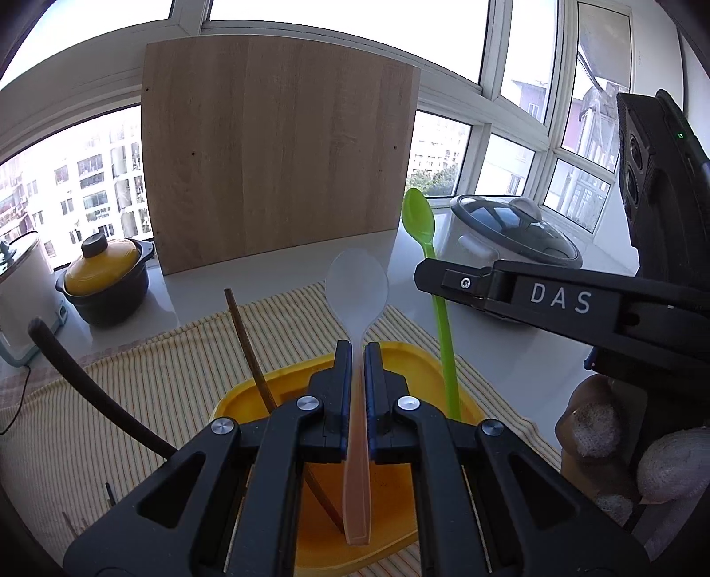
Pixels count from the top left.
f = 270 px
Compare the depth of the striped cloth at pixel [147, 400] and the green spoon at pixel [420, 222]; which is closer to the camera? the green spoon
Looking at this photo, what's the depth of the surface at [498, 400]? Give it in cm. about 29.5 cm
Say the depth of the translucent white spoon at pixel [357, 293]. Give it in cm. about 13.8 cm
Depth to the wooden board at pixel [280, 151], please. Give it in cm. about 42.8 cm
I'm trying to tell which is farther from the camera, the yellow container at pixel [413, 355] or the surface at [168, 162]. the surface at [168, 162]
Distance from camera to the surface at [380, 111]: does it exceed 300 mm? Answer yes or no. yes
